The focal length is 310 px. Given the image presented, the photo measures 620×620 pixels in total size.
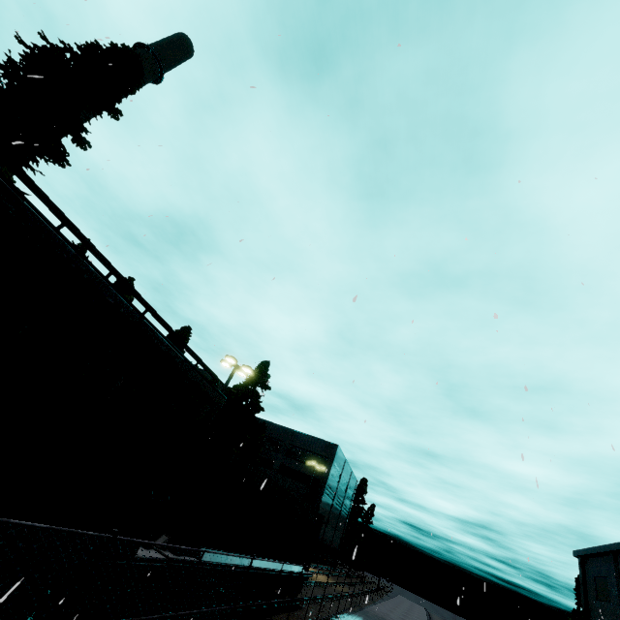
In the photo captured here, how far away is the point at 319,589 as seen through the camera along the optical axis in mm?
23969

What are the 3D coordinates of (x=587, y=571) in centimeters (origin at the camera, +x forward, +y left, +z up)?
(4478, -4009, -3771)

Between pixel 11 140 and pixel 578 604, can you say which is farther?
pixel 578 604

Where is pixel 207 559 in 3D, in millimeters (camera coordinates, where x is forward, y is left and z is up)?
(8445, 2784, -6796)

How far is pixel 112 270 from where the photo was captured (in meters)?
5.28

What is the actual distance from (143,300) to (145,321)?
69 cm

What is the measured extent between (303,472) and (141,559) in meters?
46.1

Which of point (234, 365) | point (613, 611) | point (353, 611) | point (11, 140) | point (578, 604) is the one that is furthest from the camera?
point (578, 604)

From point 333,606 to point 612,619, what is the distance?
4358 cm

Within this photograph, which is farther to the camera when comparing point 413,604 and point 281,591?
point 413,604

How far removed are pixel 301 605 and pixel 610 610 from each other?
48.8 metres

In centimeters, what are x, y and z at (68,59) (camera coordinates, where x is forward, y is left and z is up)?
(1324, 1032, 1070)

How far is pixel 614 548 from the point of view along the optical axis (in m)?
37.8

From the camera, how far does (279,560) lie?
43.3 ft

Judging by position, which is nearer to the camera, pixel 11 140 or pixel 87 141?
pixel 11 140

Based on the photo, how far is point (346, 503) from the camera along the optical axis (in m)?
60.7

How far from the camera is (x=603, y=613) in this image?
3978cm

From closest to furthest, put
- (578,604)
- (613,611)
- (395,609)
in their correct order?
1. (395,609)
2. (613,611)
3. (578,604)

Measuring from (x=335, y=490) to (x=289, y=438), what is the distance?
39.0ft

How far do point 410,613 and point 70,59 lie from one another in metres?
58.9

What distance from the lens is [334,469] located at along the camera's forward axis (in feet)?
164

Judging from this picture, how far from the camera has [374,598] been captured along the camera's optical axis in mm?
36812

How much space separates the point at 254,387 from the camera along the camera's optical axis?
100 feet
